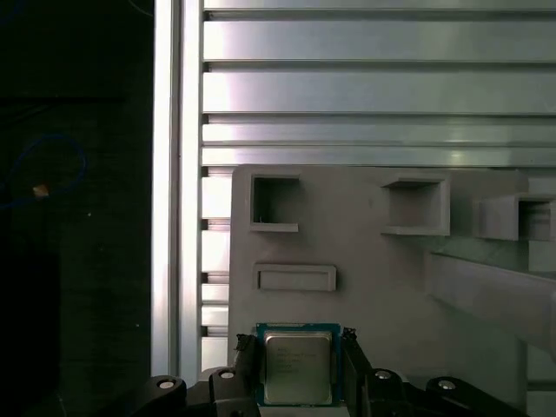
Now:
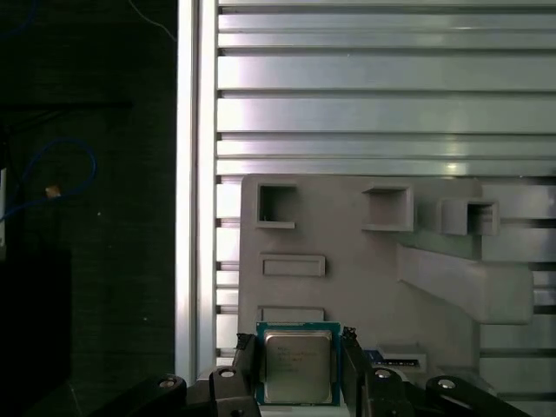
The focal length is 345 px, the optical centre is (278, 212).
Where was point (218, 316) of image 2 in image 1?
[204, 339]
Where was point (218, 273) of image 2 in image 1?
[204, 286]
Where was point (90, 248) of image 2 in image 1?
[80, 251]
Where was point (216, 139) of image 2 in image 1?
[202, 122]
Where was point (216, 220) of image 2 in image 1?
[202, 221]
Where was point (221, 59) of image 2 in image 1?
[207, 24]
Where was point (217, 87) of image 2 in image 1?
[203, 58]
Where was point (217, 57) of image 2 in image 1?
[203, 22]
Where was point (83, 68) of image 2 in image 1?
[73, 61]
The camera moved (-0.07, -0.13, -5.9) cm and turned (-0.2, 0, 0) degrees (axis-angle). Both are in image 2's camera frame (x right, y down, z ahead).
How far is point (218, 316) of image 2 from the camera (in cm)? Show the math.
Match in image 1: (204, 339)
Lens distortion: small
Without the rotation = (204, 339) rotated by (0.2, 0, 0) degrees = (204, 338)
Disparity in y = 338 - 316 = 22 px
Pixels from centre = 338 - 212 = 126 px
Depth = (focal length * move down - pixels from centre * move ahead) / disparity = (345 * (-0.13) - 126 * (-5.9)) / 22 = (-44.85 - (-743.4)) / 22 = 698.55 / 22 = 31.8 cm
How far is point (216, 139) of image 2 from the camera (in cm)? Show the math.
Match in image 1: (202, 122)
Lens distortion: small
Without the rotation = (202, 122) rotated by (0.2, 0, 0) degrees = (202, 121)
Disparity in y = 121 - 139 = -18 px
Pixels from centre = 121 - 212 = -91 px
Depth = (focal length * move down - pixels from centre * move ahead) / disparity = (345 * (-0.13) - (-91) * (-5.9)) / (-18) = (-44.85 - 536.9) / (-18) = -581.75 / (-18) = 32.3 cm
